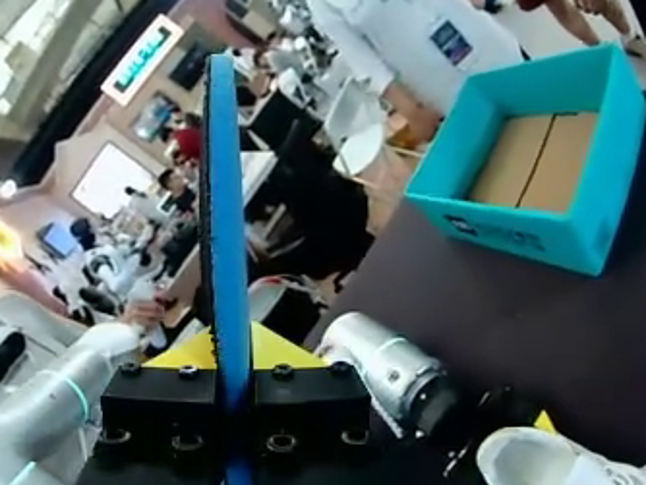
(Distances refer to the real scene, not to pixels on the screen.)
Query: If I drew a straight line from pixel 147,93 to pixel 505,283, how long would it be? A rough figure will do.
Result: About 283 in, straight-line.
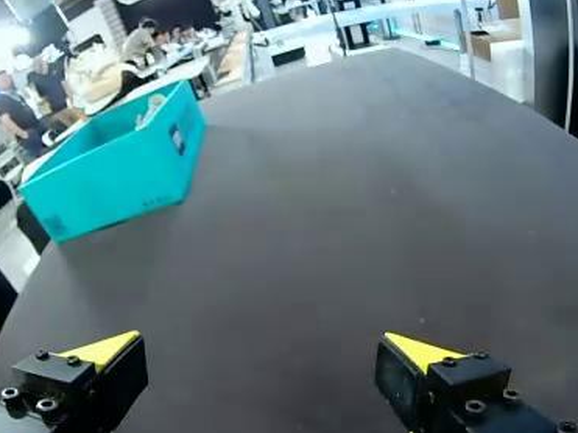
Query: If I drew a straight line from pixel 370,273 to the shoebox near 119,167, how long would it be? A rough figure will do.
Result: About 16 in, straight-line.
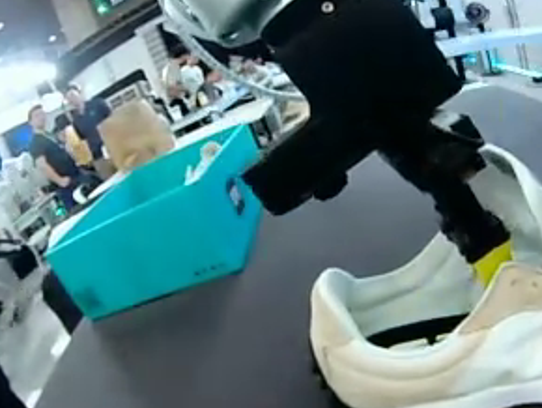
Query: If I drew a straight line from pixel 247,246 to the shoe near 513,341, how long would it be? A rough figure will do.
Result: About 17 in, straight-line.
